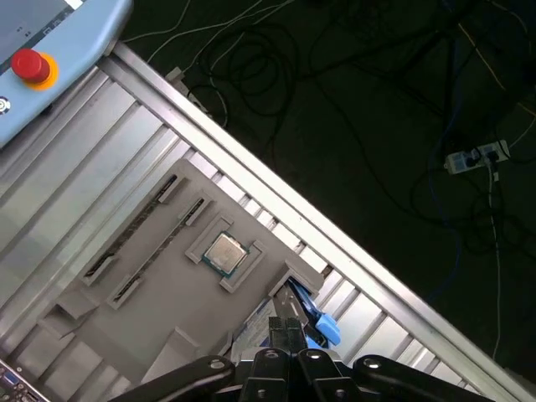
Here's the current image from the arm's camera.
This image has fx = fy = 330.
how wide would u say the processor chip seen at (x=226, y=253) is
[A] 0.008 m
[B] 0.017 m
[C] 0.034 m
C
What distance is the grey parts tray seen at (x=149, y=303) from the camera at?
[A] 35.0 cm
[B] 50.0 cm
A
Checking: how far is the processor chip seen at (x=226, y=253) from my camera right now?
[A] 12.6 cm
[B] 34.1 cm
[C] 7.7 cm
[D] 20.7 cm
B
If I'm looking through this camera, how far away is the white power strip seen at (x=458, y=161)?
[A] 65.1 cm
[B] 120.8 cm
B
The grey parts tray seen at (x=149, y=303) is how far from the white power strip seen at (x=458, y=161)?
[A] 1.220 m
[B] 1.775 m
A
